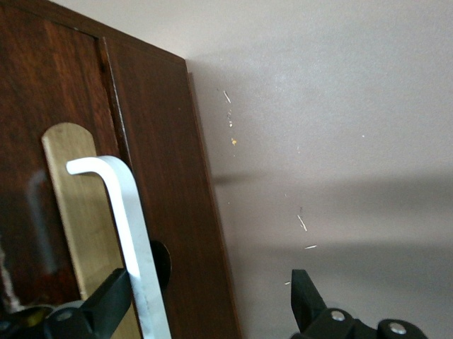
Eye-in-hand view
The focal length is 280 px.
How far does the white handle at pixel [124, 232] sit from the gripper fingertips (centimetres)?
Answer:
6.0 cm
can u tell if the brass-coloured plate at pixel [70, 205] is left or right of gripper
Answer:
left
